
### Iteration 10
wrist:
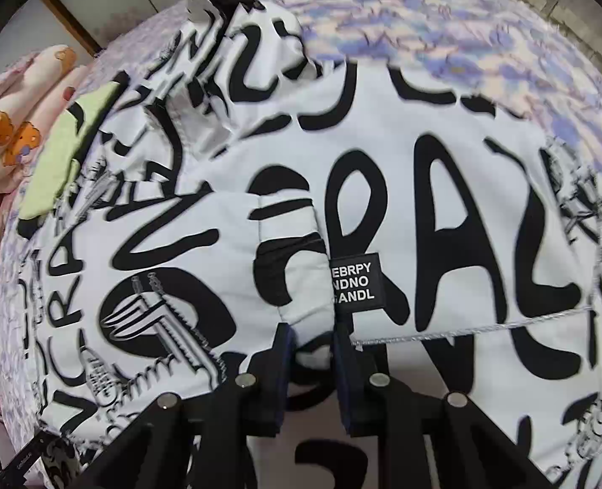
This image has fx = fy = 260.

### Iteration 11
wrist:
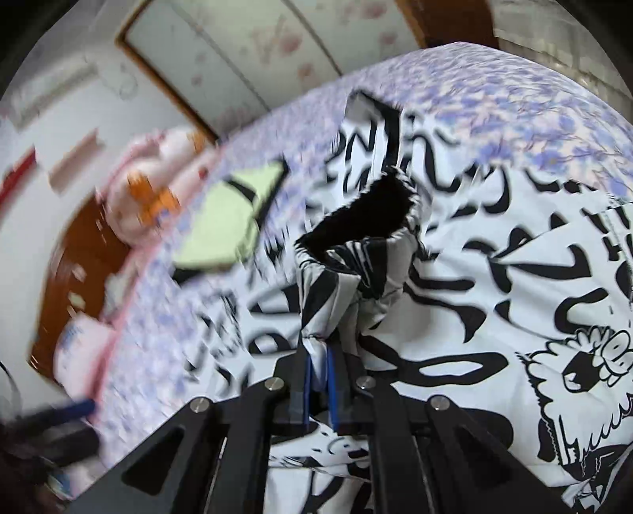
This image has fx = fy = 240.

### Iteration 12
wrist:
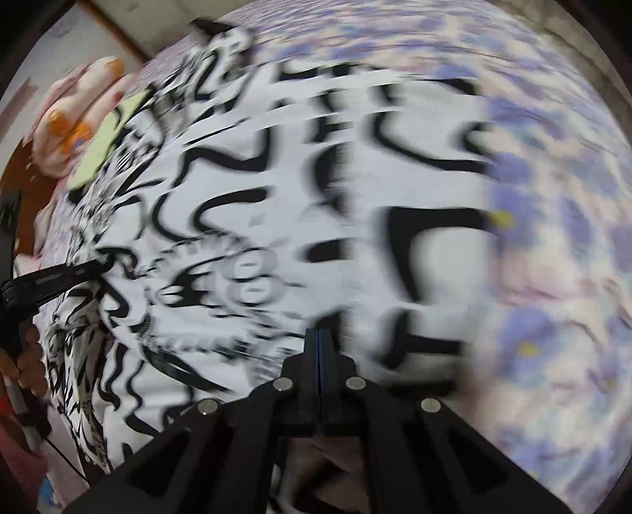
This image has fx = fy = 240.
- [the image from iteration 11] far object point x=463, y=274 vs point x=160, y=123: point x=160, y=123

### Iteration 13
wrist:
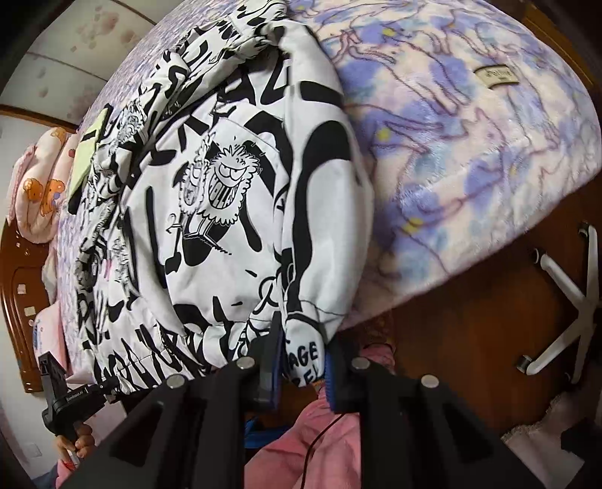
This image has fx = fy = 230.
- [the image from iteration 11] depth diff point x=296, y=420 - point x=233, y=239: -0.349 meters
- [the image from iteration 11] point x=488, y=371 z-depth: 0.136 meters
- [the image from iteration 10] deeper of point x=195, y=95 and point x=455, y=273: point x=195, y=95
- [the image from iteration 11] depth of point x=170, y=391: 0.313 meters
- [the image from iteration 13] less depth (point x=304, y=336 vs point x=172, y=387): point x=172, y=387
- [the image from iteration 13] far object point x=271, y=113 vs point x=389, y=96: point x=271, y=113
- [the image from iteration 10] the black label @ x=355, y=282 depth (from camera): 0.135 meters
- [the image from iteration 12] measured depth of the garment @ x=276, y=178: 0.148 meters
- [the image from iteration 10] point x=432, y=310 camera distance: 0.118 meters
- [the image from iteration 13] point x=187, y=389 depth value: 0.063 meters
